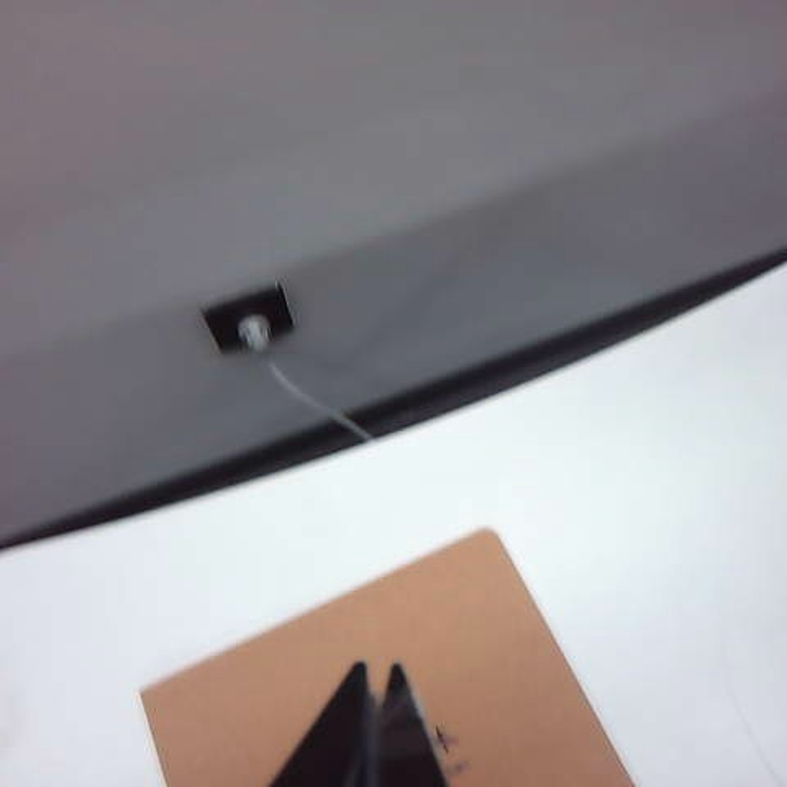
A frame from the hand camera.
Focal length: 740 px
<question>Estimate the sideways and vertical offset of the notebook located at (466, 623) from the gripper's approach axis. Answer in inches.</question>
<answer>It's 0.7 in right and 7.5 in down.</answer>
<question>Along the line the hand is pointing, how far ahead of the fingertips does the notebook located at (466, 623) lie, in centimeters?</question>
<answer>The notebook located at (466, 623) is 19.7 cm ahead.</answer>
